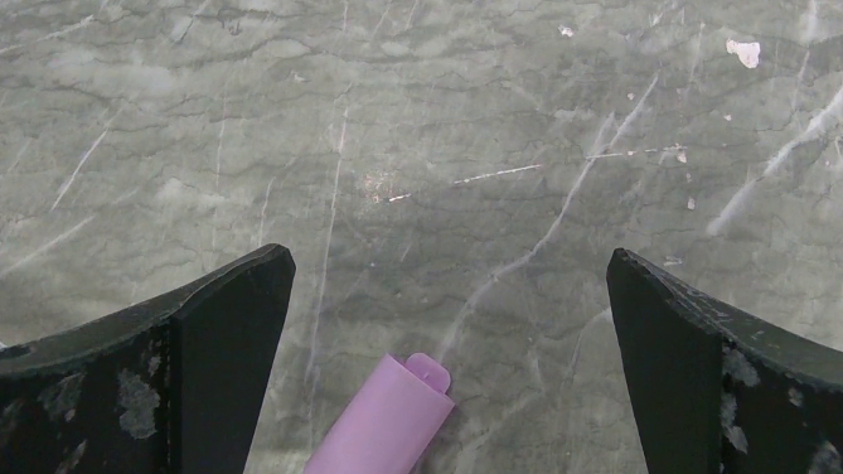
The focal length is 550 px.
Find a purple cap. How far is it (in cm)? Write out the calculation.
Position in the image: (381, 434)
Opposite edges: (346, 407), (418, 458)
Span in pixels = sqrt((418 - 346)^2 + (458 - 407)^2) = 88 px
Real span: about 2.3 cm
Depth = focal length * real span / span in pixels = 550 * 2.3 / 88 = 14.4 cm
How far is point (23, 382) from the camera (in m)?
0.06
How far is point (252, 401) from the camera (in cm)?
12.3
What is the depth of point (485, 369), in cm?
16.2
